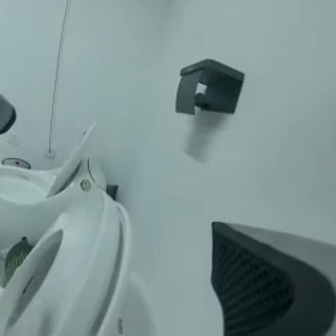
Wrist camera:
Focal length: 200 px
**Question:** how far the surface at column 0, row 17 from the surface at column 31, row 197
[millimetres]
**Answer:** 1545

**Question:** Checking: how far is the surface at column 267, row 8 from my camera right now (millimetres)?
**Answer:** 409

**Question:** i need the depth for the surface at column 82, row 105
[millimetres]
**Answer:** 1425

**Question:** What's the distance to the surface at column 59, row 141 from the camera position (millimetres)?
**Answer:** 1454

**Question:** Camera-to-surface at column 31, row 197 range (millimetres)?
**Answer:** 924

